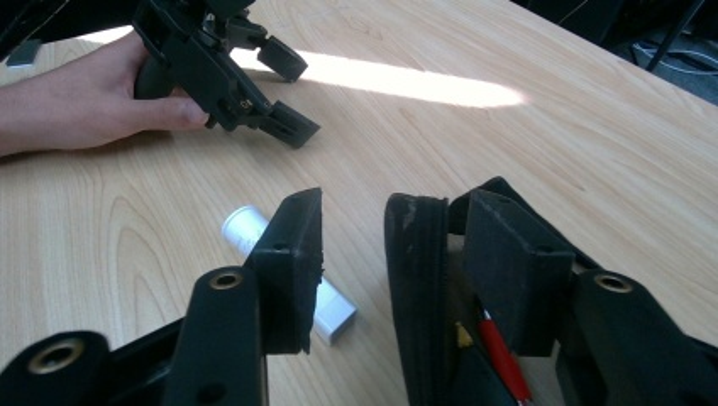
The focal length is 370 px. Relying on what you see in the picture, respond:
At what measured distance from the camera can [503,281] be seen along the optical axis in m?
0.082

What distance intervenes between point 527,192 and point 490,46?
0.201m

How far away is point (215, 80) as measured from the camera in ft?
0.716

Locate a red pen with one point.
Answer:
(502,356)

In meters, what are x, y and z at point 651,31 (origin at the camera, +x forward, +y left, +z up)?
(1.414, -1.132, 0.663)

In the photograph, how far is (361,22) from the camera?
1.359 ft

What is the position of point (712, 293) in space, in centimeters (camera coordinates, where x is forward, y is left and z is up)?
(21.3, -20.5, -5.3)

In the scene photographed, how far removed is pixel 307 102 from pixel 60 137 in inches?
6.99

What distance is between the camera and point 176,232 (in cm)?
23.1

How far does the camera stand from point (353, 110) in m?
0.313

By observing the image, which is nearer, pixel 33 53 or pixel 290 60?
pixel 290 60

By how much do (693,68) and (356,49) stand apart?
1.727m

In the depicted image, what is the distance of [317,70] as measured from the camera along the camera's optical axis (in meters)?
0.351

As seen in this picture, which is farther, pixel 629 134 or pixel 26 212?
pixel 629 134

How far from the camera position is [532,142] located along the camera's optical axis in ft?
0.958

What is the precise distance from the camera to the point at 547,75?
353 mm

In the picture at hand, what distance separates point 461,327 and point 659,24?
1.807 m
